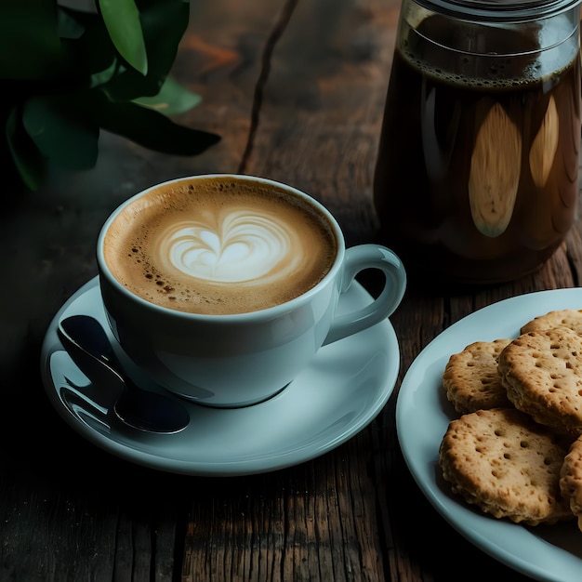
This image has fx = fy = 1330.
Question: Could a parallel gripper set to 3 in close around the white coffee cup @ (200,271)? (yes/no)
Answer: No.

Question: The cracker @ (505,466) and the white saucer @ (250,428): which is the larger item?
Answer: The white saucer.

Question: Estimate the distance that separates the cracker @ (505,466) and the white coffee cup @ (200,271).
Answer: 5.7 in.

